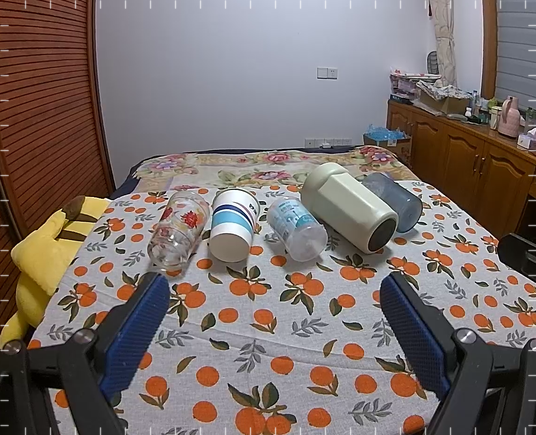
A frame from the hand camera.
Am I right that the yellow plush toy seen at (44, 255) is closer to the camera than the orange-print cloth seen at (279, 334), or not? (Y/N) N
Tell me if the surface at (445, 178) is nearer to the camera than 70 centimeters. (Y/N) N
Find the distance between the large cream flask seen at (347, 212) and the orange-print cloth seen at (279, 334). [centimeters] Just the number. 18.4
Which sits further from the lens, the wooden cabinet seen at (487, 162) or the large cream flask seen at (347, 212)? wooden cabinet
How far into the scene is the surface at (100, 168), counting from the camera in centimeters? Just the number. 119.0
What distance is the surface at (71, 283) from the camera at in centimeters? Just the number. 30.9
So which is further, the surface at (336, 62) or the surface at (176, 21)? surface at (336, 62)
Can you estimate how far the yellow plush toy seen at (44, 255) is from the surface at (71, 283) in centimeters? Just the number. 24.1
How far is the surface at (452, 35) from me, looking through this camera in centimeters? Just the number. 161.2
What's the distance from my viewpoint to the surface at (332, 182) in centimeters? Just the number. 40.0
